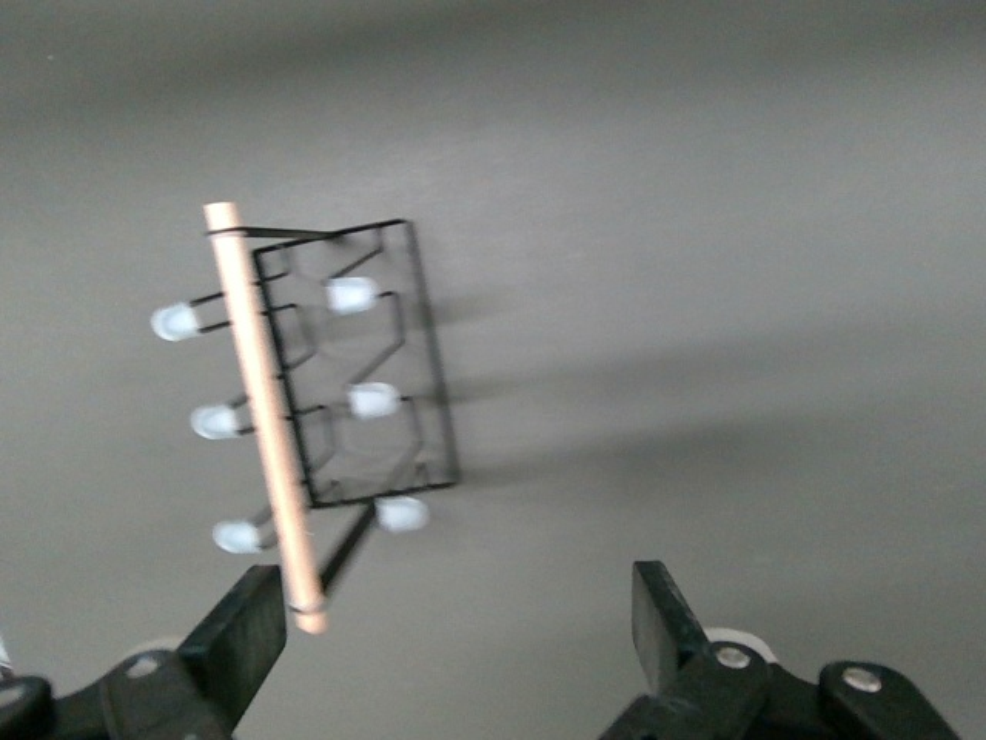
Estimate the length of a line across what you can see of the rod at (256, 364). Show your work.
True size ≈ 25.1 cm
Opposite edges: (221, 202), (315, 635)
Size in pixels = √((315 − 221)² + (635 − 202)²) = 443 px
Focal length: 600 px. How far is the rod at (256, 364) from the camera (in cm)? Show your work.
Depth = focal length × true size / size in pixels = 600 × 25.1 / 443 = 34.0 cm
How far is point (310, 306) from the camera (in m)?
0.496
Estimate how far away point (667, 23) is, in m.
0.440
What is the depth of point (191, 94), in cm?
47.2
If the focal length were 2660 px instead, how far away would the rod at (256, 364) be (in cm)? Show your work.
Depth = focal length × true size / size in pixels = 2660 × 25.1 / 443 = 150.7 cm
